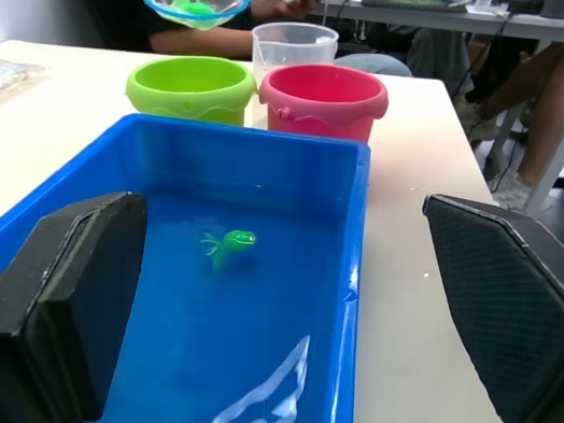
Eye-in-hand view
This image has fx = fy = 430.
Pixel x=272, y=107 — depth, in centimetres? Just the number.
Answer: 36.9
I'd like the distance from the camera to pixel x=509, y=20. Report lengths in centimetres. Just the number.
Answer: 109.4
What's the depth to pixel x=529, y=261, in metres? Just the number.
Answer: 0.066
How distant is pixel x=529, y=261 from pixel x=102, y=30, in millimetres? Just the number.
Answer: 1050
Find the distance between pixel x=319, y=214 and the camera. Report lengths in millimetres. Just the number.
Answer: 336
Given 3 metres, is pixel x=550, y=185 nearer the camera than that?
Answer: yes
